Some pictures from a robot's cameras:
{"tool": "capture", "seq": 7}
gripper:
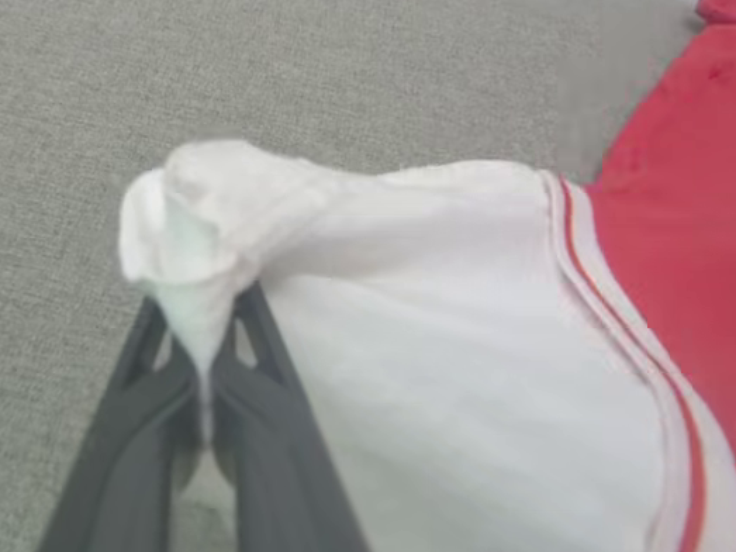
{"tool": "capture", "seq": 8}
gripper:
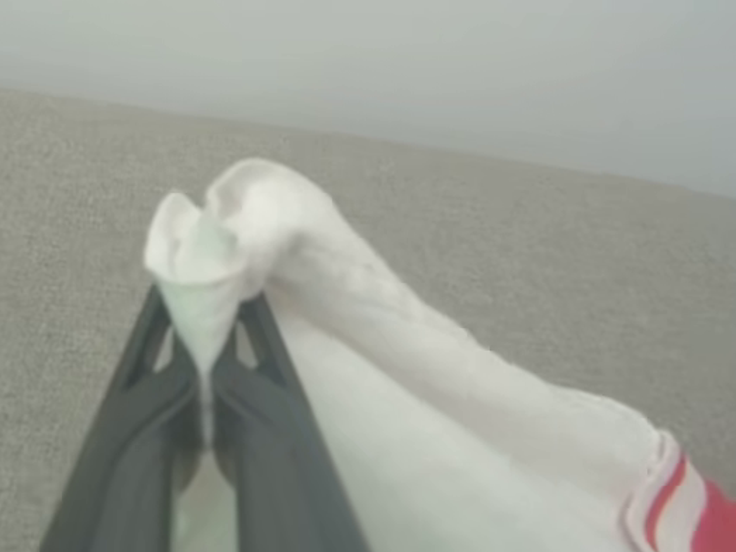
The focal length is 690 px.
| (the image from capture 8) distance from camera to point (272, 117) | 0.600m |
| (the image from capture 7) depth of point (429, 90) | 0.285m |
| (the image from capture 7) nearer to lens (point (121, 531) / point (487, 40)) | point (121, 531) |
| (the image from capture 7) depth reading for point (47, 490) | 0.152m |
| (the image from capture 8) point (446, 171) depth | 0.423m |
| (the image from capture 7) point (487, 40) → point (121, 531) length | 0.304m |
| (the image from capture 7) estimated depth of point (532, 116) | 0.289m |
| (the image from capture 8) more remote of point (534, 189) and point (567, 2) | point (567, 2) |
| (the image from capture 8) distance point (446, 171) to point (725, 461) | 0.205m |
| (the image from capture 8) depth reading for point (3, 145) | 0.335m |
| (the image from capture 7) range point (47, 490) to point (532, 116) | 0.225m |
